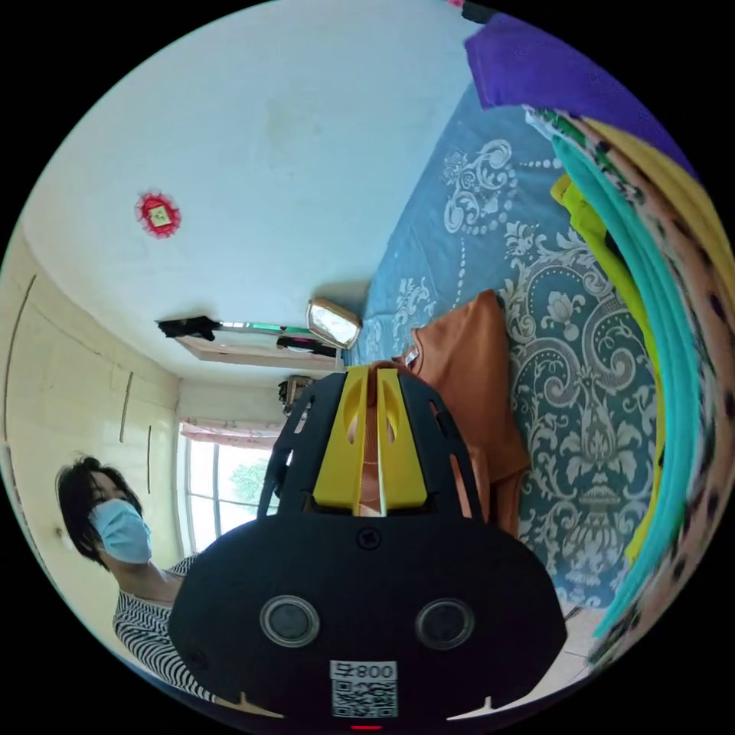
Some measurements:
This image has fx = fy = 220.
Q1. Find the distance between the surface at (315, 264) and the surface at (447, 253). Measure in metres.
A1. 0.956 m or so.

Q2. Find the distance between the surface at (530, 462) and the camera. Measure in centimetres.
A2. 25.9 cm from the camera.

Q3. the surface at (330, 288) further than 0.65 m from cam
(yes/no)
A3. Yes.

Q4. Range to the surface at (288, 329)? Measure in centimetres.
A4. Somewhere near 203.7 cm.

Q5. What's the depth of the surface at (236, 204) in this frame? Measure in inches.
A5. That's 28.7 in.

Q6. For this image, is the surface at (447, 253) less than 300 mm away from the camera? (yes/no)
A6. No.

